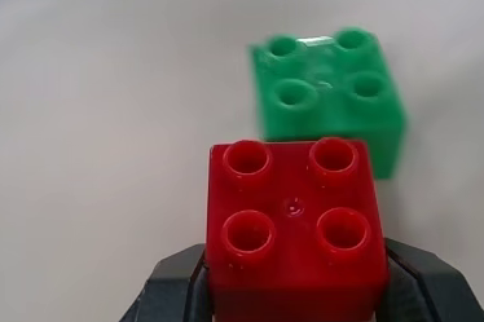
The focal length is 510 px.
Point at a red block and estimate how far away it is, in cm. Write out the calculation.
Position in the image: (294, 232)
Edges: (206, 235), (381, 230)
Span in pixels = √((381 − 206)² + (235 − 230)²) = 175 px
Physical span ≈ 2.9 cm
Distance = focal length × physical span / span in pixels = 510 × 2.9 / 175 = 8.5 cm
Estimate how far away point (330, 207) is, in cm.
8.9
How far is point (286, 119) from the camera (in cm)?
10.6
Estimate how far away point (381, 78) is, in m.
0.117
